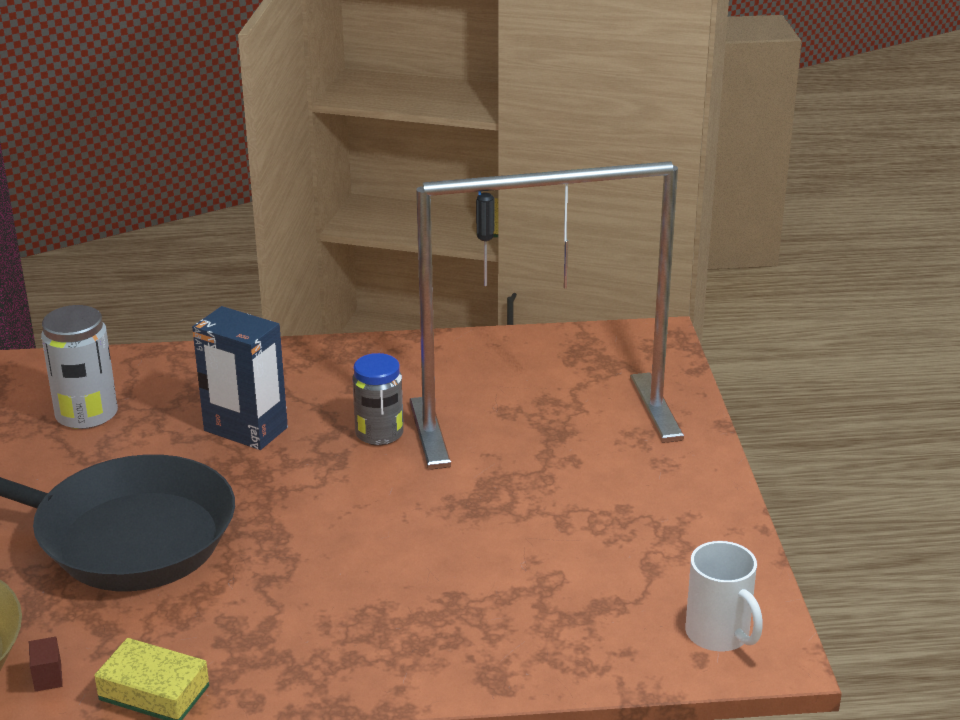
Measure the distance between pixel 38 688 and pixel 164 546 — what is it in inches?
10.42

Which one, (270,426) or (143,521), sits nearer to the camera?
(143,521)

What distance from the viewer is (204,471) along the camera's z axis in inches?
79.46

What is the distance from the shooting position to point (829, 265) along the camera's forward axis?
4.294m

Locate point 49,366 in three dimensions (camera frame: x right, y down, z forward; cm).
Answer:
(-57.0, 0.9, 212.9)

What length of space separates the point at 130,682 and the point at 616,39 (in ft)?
4.233

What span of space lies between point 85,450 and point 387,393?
0.411 meters

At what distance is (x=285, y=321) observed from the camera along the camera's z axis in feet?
8.649

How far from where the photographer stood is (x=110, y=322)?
4052 mm

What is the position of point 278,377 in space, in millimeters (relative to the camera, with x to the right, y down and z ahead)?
(-265, 23, 2118)

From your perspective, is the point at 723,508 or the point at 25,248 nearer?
the point at 723,508

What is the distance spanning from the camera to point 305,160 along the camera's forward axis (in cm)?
270.8

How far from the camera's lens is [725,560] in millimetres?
1807

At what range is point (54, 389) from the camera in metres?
2.145

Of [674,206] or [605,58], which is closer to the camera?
[674,206]

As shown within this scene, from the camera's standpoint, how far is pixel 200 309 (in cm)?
410.6

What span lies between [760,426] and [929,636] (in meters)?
0.743
